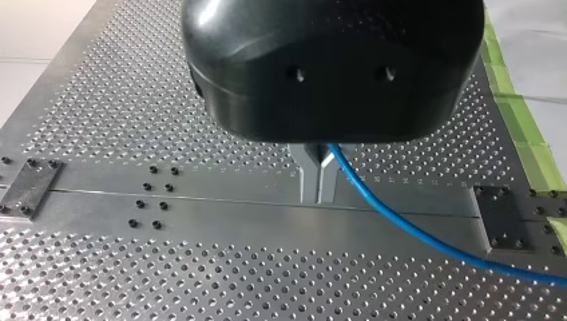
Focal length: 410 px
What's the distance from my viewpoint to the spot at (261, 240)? The spot at (261, 240) sits about 20 in away.
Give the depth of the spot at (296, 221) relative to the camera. 21 in from the camera.
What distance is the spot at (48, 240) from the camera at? Looks like 20 in.
